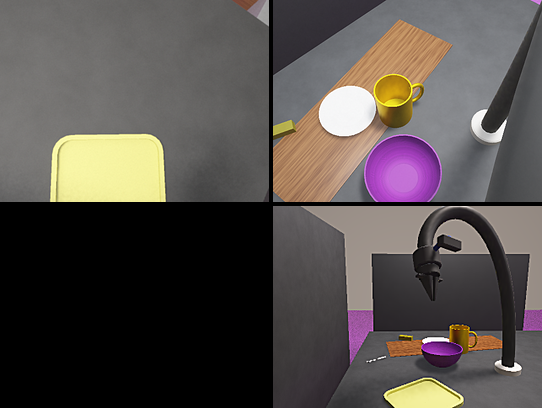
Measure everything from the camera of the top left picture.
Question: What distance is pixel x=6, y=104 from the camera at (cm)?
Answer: It's about 39.4 cm away.

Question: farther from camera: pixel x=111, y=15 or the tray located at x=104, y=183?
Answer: It would be pixel x=111, y=15.

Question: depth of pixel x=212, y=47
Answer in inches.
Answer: Its depth is about 19.4 in.

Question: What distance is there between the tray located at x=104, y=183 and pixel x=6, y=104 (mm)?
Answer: approx 212 mm

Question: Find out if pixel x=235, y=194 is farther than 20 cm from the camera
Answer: yes

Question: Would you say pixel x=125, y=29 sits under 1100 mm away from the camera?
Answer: yes

